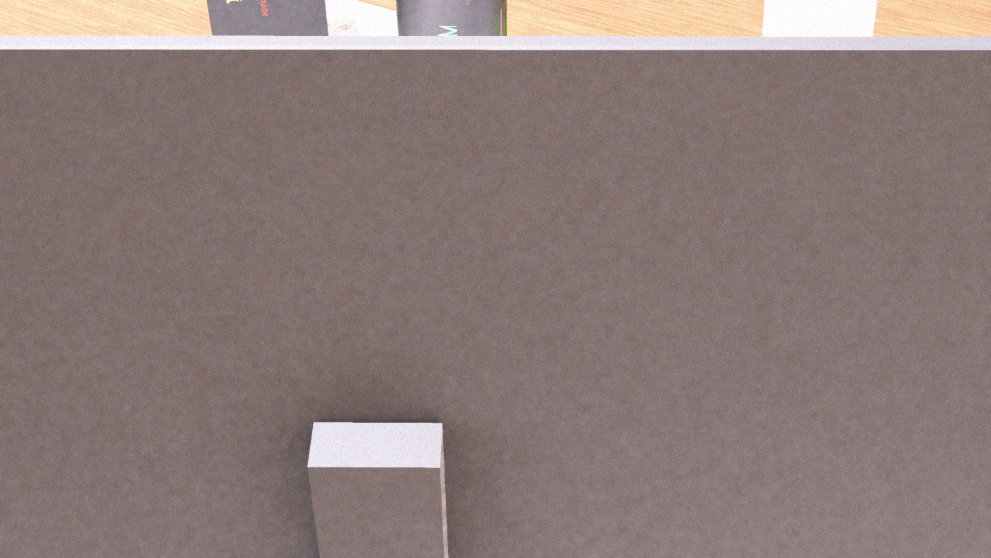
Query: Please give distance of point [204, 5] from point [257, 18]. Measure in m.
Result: ~1.76 m
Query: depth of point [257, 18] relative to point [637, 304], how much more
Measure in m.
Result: ~0.64 m
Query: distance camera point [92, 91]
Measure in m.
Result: ~0.52 m
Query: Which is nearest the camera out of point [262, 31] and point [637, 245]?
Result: point [637, 245]
